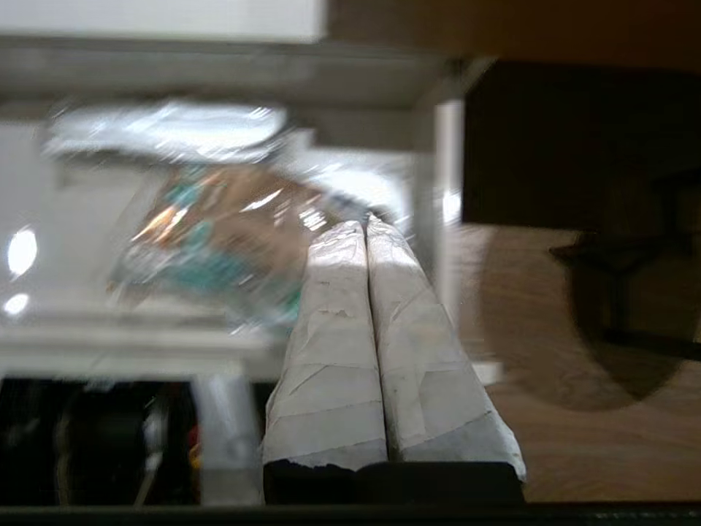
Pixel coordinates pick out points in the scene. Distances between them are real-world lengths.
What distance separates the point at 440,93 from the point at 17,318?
56.8cm

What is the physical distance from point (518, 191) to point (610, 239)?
23.2 centimetres

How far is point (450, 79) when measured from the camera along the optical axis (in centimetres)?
44.9

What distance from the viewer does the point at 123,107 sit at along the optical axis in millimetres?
528

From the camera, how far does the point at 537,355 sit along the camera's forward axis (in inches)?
41.12

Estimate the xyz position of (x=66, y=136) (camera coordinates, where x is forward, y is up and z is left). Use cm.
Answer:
(52.2, 14.6, 32.9)

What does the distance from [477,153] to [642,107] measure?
15.47 inches

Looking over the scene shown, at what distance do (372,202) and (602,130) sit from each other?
782 millimetres

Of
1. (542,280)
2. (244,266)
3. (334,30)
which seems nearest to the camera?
(334,30)

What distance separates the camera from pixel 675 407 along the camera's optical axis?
1075mm

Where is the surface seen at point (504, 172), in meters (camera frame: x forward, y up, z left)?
(1.047, 0.196, -0.333)

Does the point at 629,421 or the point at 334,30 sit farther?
the point at 629,421

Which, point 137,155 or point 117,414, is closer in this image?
point 137,155

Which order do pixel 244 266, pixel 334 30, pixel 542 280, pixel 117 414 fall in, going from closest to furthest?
1. pixel 334 30
2. pixel 244 266
3. pixel 117 414
4. pixel 542 280

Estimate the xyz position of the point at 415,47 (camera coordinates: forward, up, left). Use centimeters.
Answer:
(39.3, 17.9, -5.4)

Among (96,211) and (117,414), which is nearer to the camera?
(96,211)

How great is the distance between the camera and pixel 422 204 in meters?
0.503

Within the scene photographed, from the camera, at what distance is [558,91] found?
41.94 inches

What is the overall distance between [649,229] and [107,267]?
3.587ft

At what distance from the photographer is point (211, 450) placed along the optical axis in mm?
719

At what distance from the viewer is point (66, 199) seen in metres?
0.574

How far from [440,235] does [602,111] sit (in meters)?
0.841

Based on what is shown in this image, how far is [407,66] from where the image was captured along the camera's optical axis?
0.438 meters
